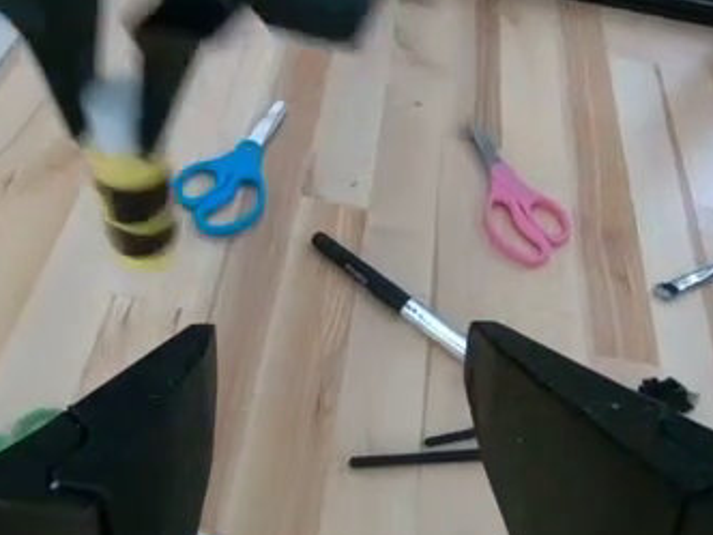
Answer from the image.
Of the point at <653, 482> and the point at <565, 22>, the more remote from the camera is the point at <565, 22>.
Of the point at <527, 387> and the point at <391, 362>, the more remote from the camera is the point at <391, 362>.
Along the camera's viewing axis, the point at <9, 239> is 383 mm out.
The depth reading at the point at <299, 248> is 417 mm.
